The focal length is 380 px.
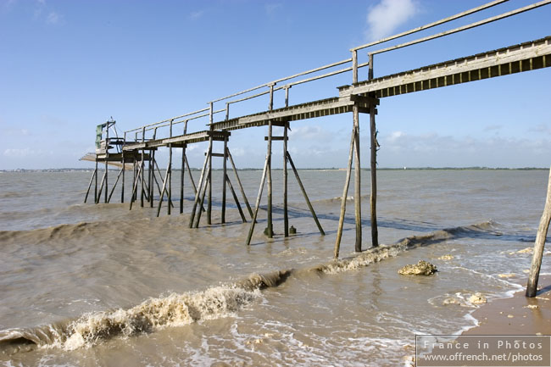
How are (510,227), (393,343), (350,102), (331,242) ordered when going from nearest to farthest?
1. (393,343)
2. (350,102)
3. (331,242)
4. (510,227)

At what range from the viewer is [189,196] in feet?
120

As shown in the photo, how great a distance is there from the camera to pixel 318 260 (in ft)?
31.6

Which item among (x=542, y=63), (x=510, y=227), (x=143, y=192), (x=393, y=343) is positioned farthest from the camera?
(x=143, y=192)

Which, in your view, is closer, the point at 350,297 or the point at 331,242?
the point at 350,297

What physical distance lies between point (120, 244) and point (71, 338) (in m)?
7.89

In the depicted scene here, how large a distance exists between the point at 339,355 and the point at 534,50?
534 cm

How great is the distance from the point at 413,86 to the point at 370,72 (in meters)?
1.12

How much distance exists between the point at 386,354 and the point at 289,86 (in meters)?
8.17

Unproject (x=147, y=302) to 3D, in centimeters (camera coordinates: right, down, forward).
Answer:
(-221, 204, 657)

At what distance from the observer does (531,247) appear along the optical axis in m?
10.5

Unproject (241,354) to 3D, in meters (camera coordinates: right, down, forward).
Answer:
(-0.42, 2.11, 4.71)

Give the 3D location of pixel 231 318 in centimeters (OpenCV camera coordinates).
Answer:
(-69, 212, 603)

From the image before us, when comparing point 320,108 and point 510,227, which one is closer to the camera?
point 320,108

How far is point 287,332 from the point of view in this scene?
5.30 meters

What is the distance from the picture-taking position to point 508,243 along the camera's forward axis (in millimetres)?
11406

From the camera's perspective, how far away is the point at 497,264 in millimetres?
8727

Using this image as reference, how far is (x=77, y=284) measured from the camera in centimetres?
820

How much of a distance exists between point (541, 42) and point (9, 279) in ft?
37.4

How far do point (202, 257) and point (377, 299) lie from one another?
5.63 m

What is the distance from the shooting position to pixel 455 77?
23.4 feet

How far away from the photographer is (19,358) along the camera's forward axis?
4957 mm

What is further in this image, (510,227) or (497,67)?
(510,227)
